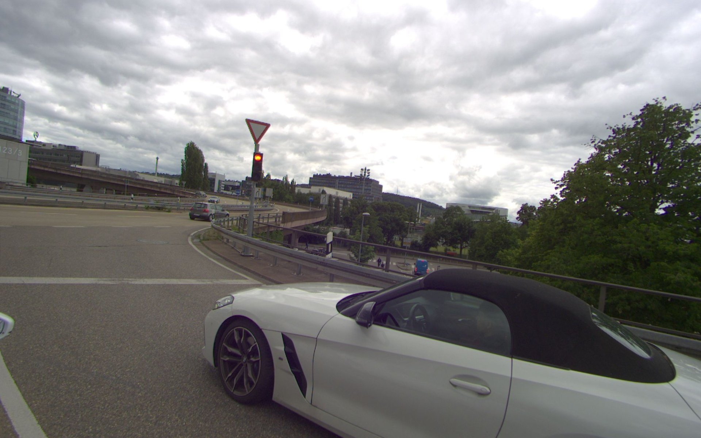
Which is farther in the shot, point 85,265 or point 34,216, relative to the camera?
point 34,216

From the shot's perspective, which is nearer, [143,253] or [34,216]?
[143,253]

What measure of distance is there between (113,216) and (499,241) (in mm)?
46271

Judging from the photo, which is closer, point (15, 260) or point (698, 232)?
point (15, 260)

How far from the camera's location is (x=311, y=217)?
4734cm

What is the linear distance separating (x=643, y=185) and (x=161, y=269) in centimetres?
1688

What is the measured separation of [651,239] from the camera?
496 inches

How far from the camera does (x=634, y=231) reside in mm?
13155

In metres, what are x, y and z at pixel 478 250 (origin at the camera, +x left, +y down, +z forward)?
(-21.47, 3.49, 61.33)

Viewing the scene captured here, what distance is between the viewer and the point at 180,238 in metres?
15.9

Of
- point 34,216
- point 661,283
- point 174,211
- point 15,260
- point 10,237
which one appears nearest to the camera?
point 15,260

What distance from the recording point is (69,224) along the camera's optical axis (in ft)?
50.3

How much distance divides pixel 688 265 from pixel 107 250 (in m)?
18.0

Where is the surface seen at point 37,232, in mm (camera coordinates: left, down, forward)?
(10231, 104, 11711)

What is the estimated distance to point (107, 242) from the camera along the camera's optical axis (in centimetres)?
1157

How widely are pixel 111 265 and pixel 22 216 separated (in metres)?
12.5

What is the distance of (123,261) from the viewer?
8645mm

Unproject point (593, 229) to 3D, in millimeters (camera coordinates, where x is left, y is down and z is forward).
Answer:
(-9673, 30, 14437)

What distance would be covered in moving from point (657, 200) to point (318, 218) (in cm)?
4173

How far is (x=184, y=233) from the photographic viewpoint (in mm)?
18551

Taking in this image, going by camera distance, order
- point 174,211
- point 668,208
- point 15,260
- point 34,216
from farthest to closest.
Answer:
point 174,211
point 34,216
point 668,208
point 15,260

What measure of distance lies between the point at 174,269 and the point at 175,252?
10.1 ft

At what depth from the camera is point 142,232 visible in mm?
16103
